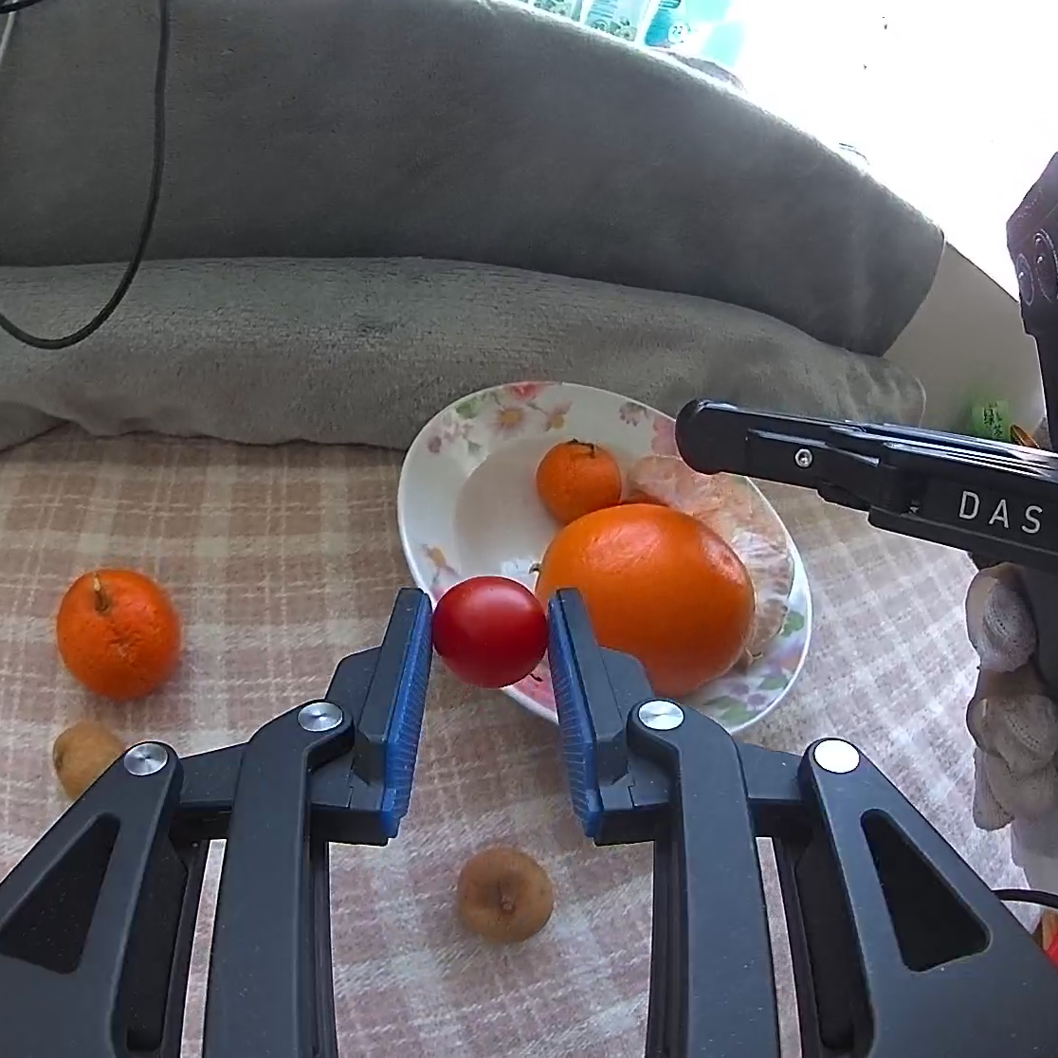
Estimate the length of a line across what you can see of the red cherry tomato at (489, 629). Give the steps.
Actual size ≈ 2.4 cm
Endpoints: (487, 575), (493, 688)
Size in pixels = √((493 − 487)² + (688 − 575)²) = 113 px
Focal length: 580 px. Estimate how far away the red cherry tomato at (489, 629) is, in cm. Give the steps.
Depth = focal length × actual size ÷ size in pixels = 580 × 2.4 ÷ 113 = 12.3 cm
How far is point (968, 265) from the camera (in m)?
0.385
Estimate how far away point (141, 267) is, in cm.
19.9
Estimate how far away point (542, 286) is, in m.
0.268
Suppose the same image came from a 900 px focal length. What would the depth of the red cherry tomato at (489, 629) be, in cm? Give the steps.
Depth = focal length × actual size ÷ size in pixels = 900 × 2.4 ÷ 113 = 19.1 cm
